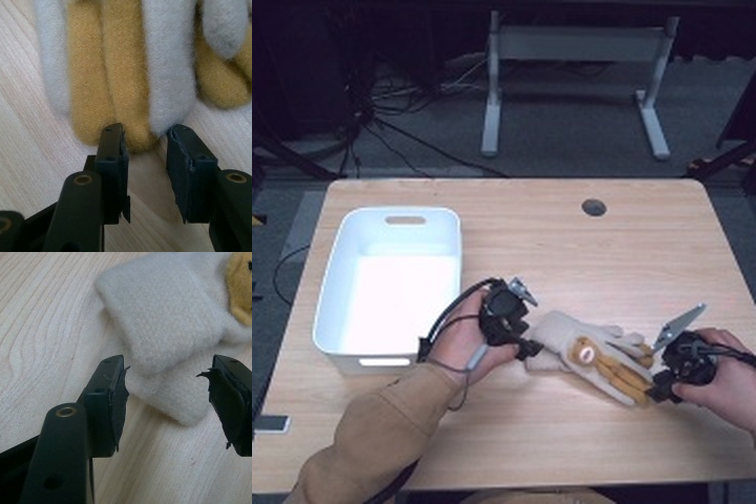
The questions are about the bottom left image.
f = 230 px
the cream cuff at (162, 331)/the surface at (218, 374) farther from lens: the cream cuff at (162, 331)
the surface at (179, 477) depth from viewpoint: 0.134 m
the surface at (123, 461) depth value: 0.135 m
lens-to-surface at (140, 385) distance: 0.131 m
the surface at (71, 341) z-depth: 0.155 m
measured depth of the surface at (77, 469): 0.055 m
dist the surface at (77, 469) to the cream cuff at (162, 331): 0.098 m
